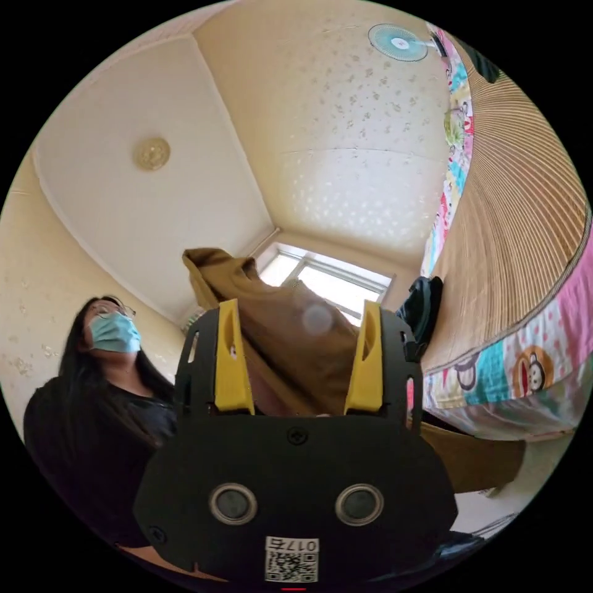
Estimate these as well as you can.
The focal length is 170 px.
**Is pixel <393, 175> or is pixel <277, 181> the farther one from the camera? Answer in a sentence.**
Seen from the camera, of pixel <393, 175> and pixel <277, 181> the further one is pixel <277, 181>.

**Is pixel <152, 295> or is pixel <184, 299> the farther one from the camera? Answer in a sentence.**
Seen from the camera, of pixel <152, 295> and pixel <184, 299> the further one is pixel <184, 299>.

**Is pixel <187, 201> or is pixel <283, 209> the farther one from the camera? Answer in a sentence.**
Seen from the camera, of pixel <187, 201> and pixel <283, 209> the further one is pixel <283, 209>.

